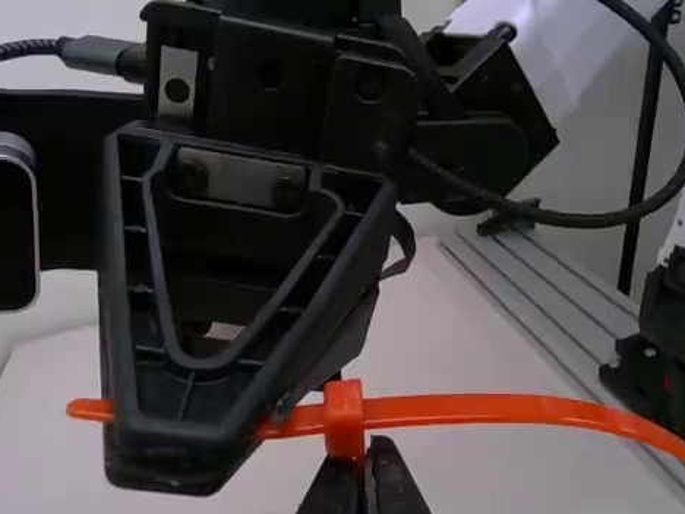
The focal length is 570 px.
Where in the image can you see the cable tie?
(537, 412)

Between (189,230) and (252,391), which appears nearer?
(252,391)

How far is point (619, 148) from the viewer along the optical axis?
0.902 metres

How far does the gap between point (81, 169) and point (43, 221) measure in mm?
18

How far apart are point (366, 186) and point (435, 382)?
0.547 meters

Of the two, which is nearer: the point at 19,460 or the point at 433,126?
the point at 433,126

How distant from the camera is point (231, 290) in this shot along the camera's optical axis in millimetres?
131

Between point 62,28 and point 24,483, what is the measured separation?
54.7 cm

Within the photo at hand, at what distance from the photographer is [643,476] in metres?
0.484

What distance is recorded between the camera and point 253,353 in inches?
3.54

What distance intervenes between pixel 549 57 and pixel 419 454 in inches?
16.50

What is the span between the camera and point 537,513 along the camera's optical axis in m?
0.472

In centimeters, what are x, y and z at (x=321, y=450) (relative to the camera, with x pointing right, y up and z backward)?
(-2.1, -19.7, -58.0)

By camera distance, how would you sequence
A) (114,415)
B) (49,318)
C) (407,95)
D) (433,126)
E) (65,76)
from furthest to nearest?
(49,318), (65,76), (433,126), (407,95), (114,415)

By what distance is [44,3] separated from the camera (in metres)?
0.720

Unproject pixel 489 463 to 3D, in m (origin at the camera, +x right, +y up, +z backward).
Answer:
(0.138, -0.194, -0.529)

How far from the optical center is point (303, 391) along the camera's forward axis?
0.103m

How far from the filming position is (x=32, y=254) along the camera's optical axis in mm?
148
